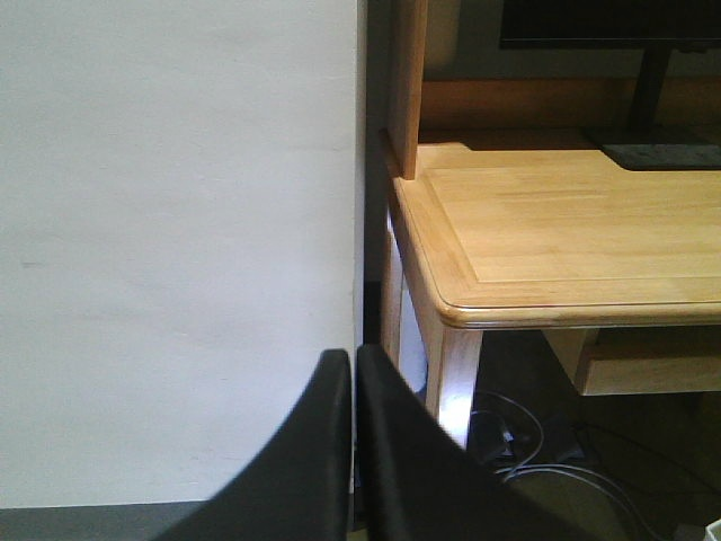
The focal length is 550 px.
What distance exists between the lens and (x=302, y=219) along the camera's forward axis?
2.486 ft

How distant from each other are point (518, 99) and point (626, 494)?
0.863 metres

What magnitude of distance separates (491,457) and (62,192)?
3.357 ft

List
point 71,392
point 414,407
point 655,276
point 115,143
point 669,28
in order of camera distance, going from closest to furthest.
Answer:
point 414,407 < point 655,276 < point 115,143 < point 669,28 < point 71,392

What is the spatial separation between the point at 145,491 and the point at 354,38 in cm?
83.4

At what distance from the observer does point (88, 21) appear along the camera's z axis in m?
0.624

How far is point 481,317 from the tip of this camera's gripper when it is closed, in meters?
0.387

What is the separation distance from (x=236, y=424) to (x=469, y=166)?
21.99 inches

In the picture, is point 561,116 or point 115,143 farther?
point 561,116

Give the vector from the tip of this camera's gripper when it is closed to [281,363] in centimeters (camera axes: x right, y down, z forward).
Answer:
(-10.5, 15.3, 75.3)

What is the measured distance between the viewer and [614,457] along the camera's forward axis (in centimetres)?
126.4

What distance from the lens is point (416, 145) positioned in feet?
2.380

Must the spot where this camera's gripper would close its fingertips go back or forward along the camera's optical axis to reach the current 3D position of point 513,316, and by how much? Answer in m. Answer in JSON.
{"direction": "forward", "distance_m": 0.368}

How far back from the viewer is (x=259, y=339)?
2.788 feet

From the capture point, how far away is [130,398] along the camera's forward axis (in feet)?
2.911

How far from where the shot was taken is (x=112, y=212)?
73.8 centimetres

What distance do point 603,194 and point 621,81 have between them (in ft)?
1.046

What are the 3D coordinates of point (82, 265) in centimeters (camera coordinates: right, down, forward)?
(-36.5, 2.6, 77.4)

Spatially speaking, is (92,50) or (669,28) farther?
(669,28)

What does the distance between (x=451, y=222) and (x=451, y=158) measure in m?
0.211

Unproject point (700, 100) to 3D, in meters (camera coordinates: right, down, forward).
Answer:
(0.589, -0.244, 0.938)

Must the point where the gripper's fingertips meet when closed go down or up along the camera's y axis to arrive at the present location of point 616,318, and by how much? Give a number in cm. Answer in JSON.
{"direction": "down", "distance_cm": 3.3}

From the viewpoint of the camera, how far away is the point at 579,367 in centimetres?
55.4

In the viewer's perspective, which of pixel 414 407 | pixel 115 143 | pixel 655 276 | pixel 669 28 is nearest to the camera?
pixel 414 407

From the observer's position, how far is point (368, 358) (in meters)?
0.111

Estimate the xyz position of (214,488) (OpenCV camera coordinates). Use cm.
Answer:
(-23.3, 42.4, 98.4)

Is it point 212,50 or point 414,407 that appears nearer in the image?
point 414,407
